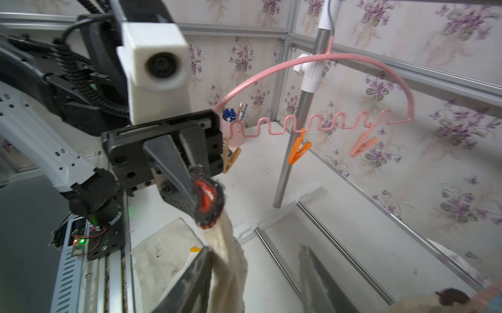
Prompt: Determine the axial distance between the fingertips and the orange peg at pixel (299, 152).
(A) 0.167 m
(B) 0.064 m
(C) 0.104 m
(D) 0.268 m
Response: (D)

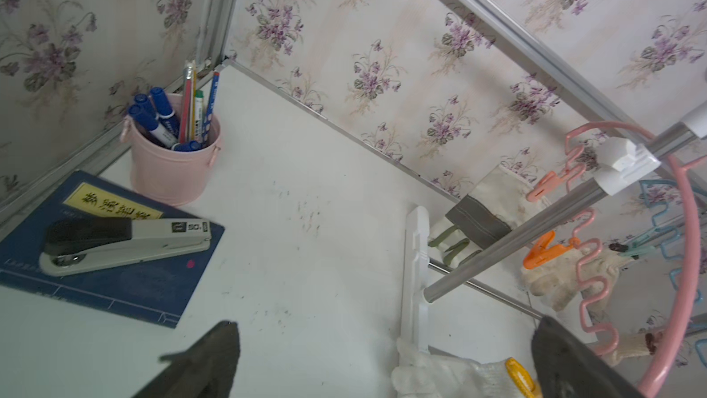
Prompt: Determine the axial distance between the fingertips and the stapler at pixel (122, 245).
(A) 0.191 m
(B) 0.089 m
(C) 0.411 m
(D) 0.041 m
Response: (A)

